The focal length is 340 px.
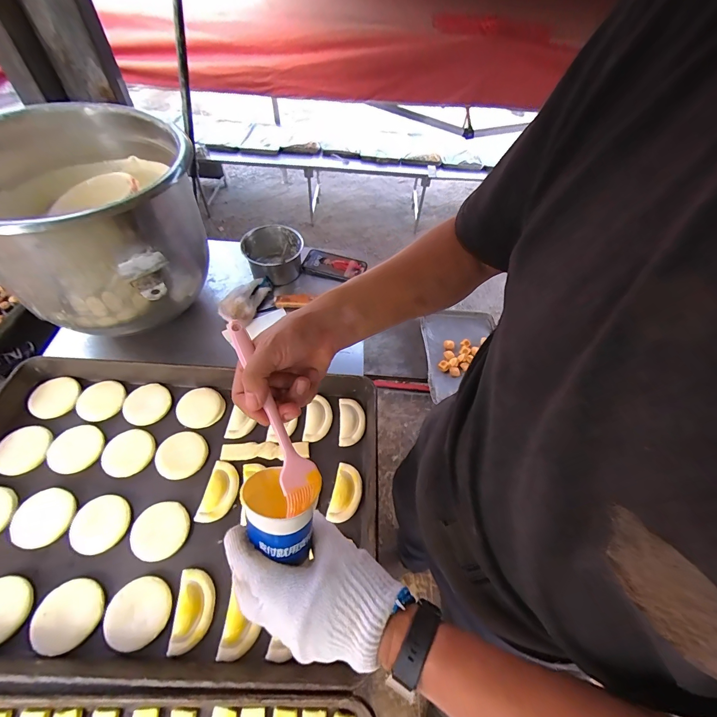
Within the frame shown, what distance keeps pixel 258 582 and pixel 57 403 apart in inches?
19.60

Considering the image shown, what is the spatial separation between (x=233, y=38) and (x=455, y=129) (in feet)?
2.38

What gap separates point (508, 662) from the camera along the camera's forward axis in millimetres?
253

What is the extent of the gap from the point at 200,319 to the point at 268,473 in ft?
1.65

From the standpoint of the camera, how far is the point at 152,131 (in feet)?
1.84

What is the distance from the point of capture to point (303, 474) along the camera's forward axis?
0.30m

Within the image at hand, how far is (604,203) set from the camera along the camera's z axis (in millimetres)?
190

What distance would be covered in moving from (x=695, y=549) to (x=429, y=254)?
33.8 centimetres

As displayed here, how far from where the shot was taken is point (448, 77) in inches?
42.41

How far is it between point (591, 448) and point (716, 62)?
190 millimetres

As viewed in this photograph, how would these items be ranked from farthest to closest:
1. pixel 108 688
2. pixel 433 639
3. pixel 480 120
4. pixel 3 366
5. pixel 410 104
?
pixel 3 366 > pixel 480 120 > pixel 410 104 > pixel 108 688 > pixel 433 639

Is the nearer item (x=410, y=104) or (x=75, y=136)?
(x=75, y=136)

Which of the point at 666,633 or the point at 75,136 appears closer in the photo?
the point at 666,633

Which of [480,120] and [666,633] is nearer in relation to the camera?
[666,633]

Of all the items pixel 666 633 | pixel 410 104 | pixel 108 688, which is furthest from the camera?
pixel 410 104

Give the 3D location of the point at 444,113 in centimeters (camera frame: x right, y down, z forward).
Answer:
(28.6, -81.6, 113.5)

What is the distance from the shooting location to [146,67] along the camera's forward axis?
3.199 ft

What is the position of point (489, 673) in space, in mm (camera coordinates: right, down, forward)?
(93, 225, 243)

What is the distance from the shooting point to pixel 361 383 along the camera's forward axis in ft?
1.94

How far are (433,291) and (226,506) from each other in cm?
41.3

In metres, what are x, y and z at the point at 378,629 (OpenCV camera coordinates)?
(0.015, 0.208, 0.262)

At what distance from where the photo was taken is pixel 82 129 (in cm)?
56.0

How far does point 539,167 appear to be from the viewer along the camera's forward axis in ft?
0.84
